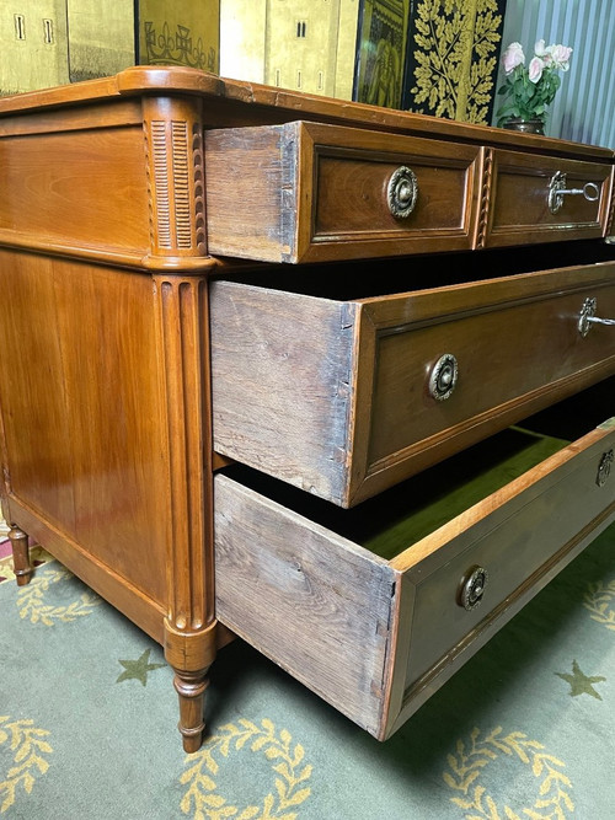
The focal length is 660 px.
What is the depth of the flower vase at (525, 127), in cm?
138.6
